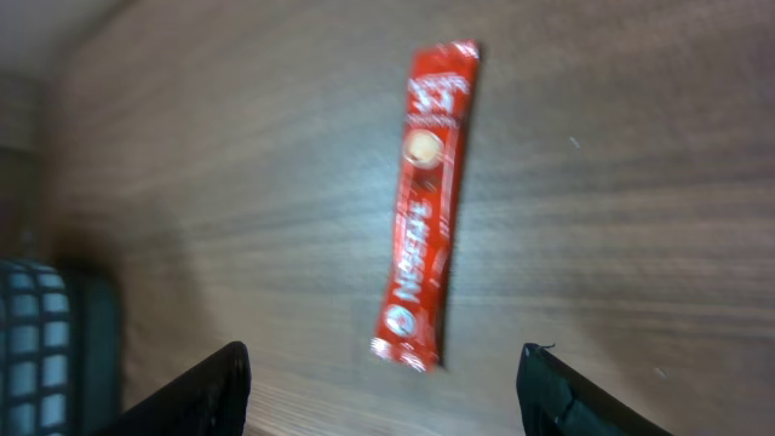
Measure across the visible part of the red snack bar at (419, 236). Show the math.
Real size ≈ 15.9 cm
Opposite edges: (403, 362), (446, 43)
Size in the image = √((446 − 403)² + (362 − 43)²) = 322 px
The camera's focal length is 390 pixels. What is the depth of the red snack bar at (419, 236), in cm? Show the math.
Depth = focal length × real size ÷ size in the image = 390 × 15.9 ÷ 322 = 19.3 cm
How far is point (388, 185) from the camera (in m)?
0.213
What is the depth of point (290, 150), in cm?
25.9
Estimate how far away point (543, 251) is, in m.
0.167
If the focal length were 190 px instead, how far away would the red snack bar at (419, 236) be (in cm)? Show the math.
Depth = focal length × real size ÷ size in the image = 190 × 15.9 ÷ 322 = 9.4 cm
